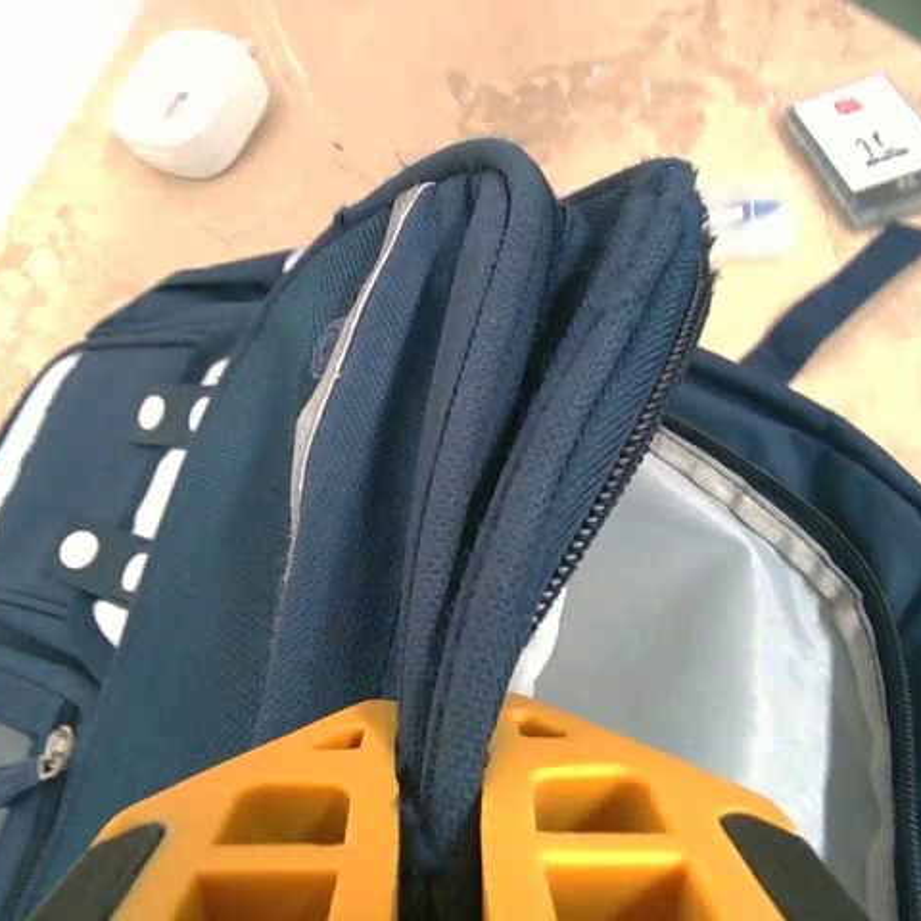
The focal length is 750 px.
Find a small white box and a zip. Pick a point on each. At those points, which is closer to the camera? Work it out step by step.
Small white box: at (190, 104), depth ≈ 49.2 cm
Zip: at (787, 499), depth ≈ 25.5 cm
Compare the depths: 25.5 < 49.2
Closer: zip
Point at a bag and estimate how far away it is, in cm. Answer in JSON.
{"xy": [501, 542], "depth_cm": 7.4}
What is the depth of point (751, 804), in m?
0.064
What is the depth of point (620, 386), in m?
0.081
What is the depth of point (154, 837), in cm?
6.1
